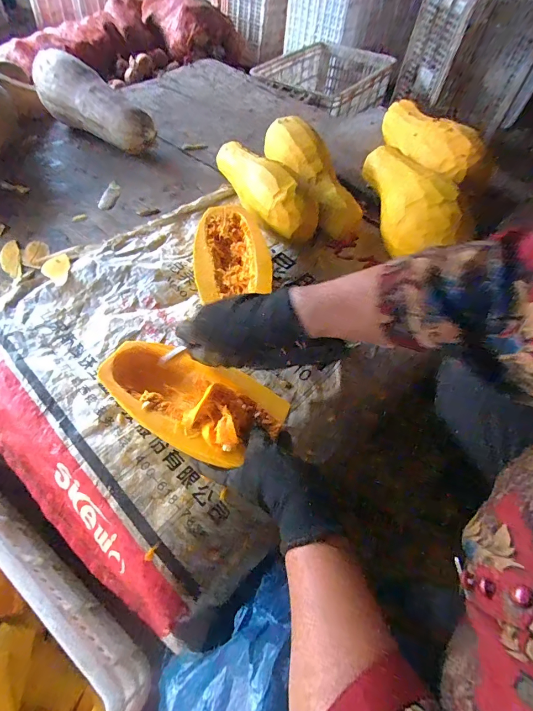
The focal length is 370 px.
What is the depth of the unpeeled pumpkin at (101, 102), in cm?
82.9
